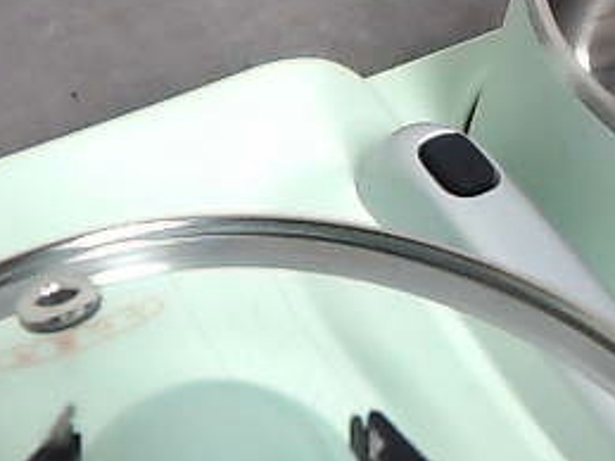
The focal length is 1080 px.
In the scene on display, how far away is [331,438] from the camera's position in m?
0.106

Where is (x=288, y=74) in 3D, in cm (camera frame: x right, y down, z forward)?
(-0.6, -5.2, 35.7)

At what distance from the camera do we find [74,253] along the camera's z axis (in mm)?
178

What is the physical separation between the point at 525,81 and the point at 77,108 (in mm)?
209

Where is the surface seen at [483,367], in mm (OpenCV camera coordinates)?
(27, 21, 170)

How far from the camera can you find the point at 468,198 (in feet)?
0.945

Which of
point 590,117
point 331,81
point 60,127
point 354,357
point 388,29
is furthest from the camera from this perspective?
point 388,29

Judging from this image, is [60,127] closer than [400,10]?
Yes

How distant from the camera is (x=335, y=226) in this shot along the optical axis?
18.7 cm

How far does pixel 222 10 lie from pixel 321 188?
0.196 metres

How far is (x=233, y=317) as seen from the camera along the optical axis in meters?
0.180

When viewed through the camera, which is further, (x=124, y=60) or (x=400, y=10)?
(x=400, y=10)

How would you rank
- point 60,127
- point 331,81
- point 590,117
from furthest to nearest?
point 60,127 > point 331,81 > point 590,117

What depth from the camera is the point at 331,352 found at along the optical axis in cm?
17.5

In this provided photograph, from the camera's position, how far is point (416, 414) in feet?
0.542

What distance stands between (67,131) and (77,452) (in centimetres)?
35.3

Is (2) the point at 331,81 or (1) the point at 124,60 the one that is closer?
(2) the point at 331,81

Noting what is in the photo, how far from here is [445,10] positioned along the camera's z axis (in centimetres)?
51.8

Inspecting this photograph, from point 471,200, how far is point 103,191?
0.359 ft

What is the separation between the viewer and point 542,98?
0.316 meters

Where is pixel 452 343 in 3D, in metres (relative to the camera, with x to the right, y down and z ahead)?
(0.023, 0.018, 0.173)
